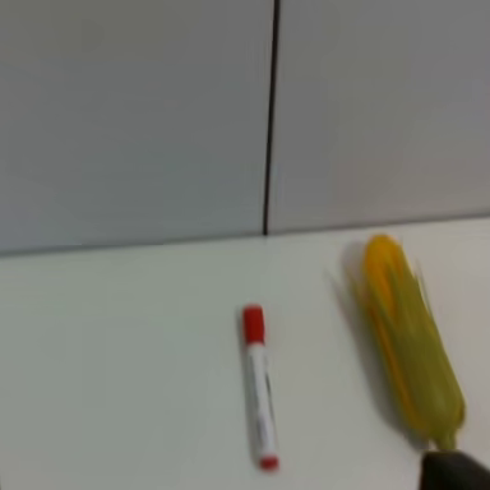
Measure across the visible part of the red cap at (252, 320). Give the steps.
True size ≈ 3.3 cm
Opposite edges: (251, 305), (255, 342)
Apparent size = sqrt((255 - 251)^2 + (342 - 305)^2) = 37 px
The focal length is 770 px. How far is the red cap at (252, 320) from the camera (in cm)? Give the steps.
Distance from the camera = focal length * true size / apparent size = 770 * 3.3 / 37 = 68.7 cm
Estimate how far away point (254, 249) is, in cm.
70.6
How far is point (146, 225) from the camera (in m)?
0.69
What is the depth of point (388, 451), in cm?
60.4
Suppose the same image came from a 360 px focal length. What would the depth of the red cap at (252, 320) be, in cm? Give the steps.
Distance from the camera = focal length * true size / apparent size = 360 * 3.3 / 37 = 32.1 cm
